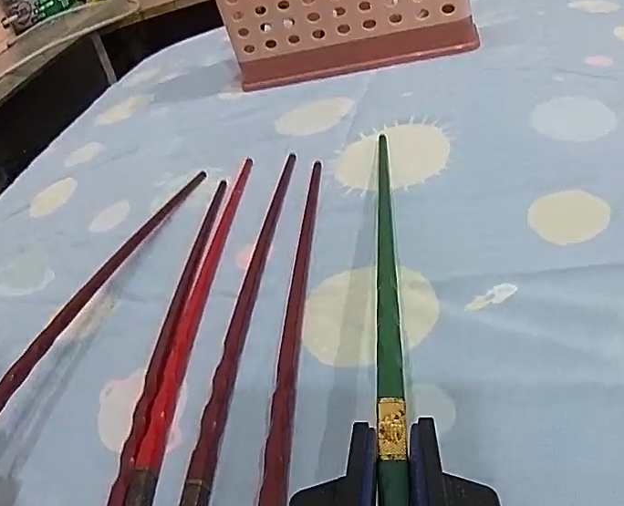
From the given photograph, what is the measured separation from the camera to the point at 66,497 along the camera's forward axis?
0.606 ft

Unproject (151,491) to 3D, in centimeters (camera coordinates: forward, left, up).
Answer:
(17.5, 5.7, -7.9)

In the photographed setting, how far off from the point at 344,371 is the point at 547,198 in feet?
0.388

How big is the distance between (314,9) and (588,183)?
0.244 m

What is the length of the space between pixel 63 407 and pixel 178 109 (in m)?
0.289

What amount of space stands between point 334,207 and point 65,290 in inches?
6.09

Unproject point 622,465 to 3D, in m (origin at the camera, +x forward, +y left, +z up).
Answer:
(0.133, -0.086, -0.059)

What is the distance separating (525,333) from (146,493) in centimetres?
14.1

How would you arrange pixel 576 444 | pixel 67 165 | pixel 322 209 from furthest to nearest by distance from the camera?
pixel 67 165 > pixel 322 209 > pixel 576 444

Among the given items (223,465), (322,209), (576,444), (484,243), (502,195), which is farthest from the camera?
(322,209)

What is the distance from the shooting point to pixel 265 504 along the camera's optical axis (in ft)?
0.525

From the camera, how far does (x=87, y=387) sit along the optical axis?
22.8cm

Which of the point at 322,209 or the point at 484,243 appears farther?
the point at 322,209

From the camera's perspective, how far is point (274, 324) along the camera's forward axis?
0.729 feet

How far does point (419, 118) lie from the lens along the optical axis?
1.031 ft

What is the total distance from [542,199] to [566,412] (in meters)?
0.109

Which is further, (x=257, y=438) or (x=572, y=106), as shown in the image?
(x=572, y=106)

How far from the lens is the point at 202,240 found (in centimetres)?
28.2

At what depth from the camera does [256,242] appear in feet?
0.867

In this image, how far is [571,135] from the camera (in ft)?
0.858

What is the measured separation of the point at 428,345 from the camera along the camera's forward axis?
0.625ft

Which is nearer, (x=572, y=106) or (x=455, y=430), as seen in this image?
(x=455, y=430)

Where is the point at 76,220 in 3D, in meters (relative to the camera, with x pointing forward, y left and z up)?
(0.353, 0.157, 0.024)
